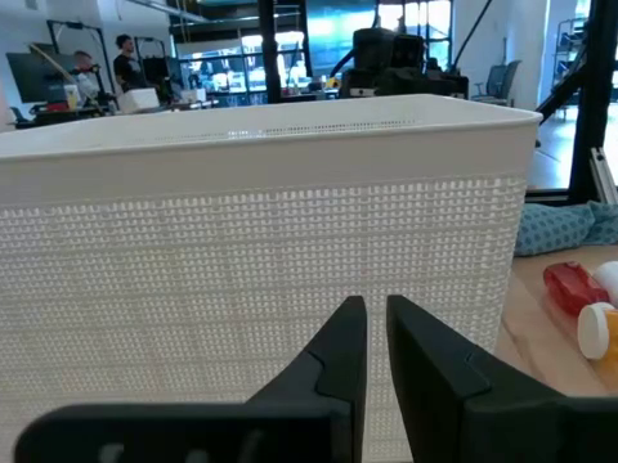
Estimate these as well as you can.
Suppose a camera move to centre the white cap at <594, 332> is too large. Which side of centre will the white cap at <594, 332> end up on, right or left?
Left
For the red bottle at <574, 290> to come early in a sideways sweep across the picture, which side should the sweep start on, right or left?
Right
